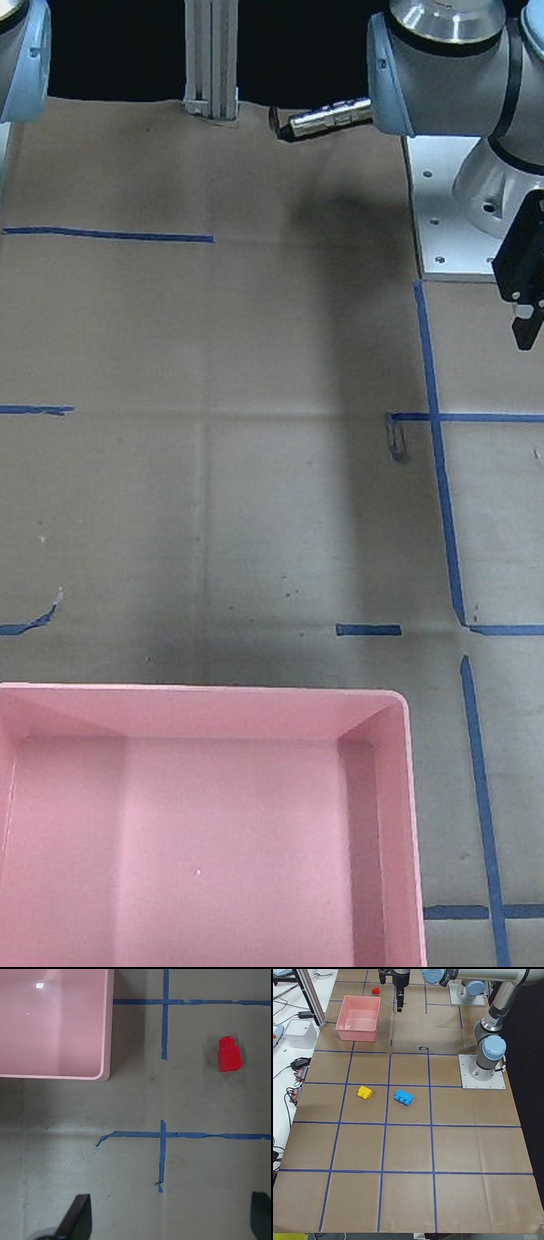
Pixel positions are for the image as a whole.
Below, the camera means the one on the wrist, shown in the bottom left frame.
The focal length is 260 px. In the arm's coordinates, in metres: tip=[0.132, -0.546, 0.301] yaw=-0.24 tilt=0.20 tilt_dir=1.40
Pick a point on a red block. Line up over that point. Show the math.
Red block: at (228, 1055)
Where the gripper would land: (160, 1153)
Gap right in the picture ≈ 0.115 m
Gap up in the picture ≈ 0.162 m
Picture right, in the arm's axes = (cos(yaw), sin(yaw)) = (cos(-0.24), sin(-0.24)) = (0.971, -0.238)
Picture up, in the arm's axes = (-sin(yaw), cos(yaw)) = (0.238, 0.971)
Move = gap right · picture right + gap up · picture up = 0.115 · (0.971, -0.238) + 0.162 · (0.238, 0.971) = (0.150, 0.130) m
Goal = tip + move = (0.132, -0.546) + (0.150, 0.130) = (0.282, -0.416) m
Length of the move = √(0.150² + 0.130²) = 0.198 m
Already lined up (within 0.02 m)? 0.198 ≥ 0.02, so no
